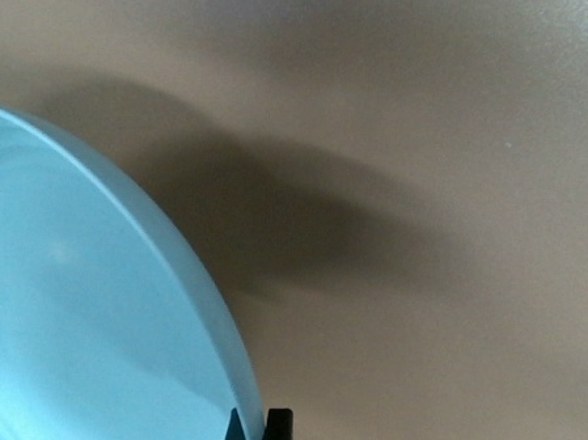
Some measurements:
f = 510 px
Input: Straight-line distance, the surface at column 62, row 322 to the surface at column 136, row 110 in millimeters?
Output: 98 mm
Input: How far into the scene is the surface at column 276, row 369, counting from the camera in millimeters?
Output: 264 mm
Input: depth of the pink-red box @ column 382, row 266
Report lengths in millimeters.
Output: Pink-red box not visible
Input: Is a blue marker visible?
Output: Nope
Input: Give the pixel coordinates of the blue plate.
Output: column 59, row 326
